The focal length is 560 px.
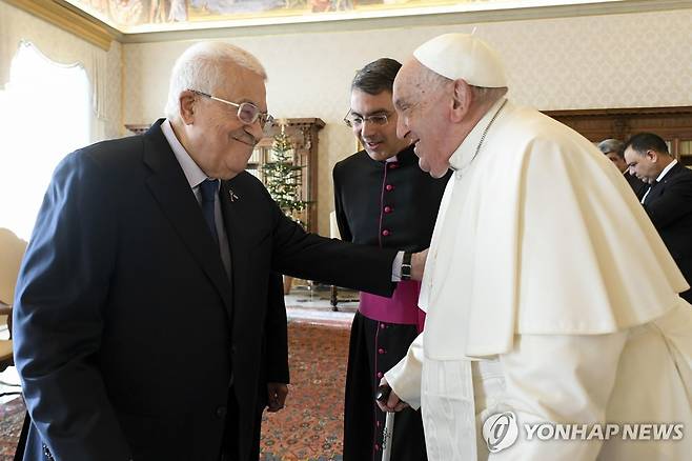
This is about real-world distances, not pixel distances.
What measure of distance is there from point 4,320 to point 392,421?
784 centimetres

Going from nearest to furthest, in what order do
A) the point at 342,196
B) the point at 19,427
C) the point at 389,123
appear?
1. the point at 389,123
2. the point at 342,196
3. the point at 19,427

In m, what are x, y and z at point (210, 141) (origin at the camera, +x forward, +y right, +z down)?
(1.79, -0.43, -0.29)

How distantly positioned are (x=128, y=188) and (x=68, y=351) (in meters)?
0.47

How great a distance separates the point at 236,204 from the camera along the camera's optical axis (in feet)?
6.48

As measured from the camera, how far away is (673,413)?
1.29m

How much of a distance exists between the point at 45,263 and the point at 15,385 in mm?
4359

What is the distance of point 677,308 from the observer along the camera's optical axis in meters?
1.40

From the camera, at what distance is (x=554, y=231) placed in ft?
4.01

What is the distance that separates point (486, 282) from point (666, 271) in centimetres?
52

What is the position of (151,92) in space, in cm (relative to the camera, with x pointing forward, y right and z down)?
(1163, -405, -288)

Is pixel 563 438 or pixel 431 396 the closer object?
pixel 563 438

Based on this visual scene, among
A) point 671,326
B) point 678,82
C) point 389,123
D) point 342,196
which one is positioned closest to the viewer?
point 671,326

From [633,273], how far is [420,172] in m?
1.27

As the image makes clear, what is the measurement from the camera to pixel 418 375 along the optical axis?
1836mm

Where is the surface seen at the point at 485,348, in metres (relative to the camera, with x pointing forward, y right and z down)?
(1.24, 0.31, 0.26)

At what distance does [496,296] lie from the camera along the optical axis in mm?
1264

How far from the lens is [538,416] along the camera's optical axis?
1.12 metres

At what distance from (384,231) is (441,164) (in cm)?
83

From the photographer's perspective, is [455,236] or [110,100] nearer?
[455,236]

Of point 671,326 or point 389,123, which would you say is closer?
point 671,326

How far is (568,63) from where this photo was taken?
9.81 meters

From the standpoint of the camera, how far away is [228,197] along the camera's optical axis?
6.39ft
